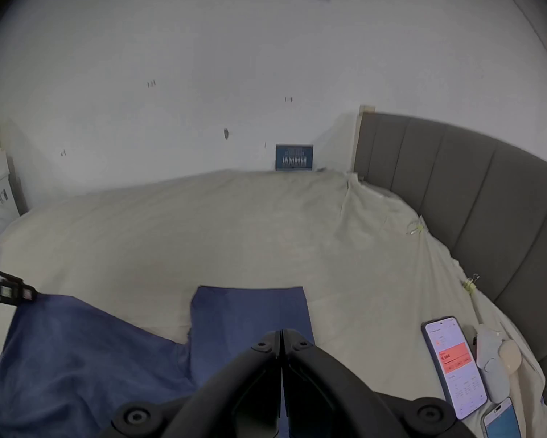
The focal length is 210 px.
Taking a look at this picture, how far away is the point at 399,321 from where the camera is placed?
0.767 feet

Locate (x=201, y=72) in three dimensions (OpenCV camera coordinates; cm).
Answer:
(-31.1, -63.5, 71.4)

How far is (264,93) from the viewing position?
0.795 metres

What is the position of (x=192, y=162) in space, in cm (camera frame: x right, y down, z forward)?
(-37.7, -26.8, 89.7)

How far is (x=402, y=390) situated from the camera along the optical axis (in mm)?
152

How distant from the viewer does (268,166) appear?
37.54 inches

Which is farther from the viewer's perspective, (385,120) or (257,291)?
(385,120)

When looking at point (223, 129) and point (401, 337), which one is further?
point (223, 129)

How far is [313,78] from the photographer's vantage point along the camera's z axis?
775mm

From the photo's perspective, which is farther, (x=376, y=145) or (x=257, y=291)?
(x=376, y=145)

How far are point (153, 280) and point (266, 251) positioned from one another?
8.57 inches

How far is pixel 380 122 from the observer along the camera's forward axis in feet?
2.125

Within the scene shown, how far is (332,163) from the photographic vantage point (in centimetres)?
97.3

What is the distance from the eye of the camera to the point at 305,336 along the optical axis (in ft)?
0.755

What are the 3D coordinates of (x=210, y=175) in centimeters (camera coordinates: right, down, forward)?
(-27.3, -19.4, 86.5)

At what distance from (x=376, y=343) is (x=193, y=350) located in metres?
0.236

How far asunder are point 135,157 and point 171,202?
0.485 meters

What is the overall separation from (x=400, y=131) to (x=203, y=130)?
0.772 m

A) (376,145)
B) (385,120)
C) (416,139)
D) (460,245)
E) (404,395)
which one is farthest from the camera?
(376,145)

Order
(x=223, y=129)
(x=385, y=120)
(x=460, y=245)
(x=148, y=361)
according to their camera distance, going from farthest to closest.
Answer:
1. (x=223, y=129)
2. (x=385, y=120)
3. (x=460, y=245)
4. (x=148, y=361)

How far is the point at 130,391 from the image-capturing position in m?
0.139

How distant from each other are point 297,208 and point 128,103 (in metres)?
0.919

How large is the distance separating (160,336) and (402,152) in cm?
72.7
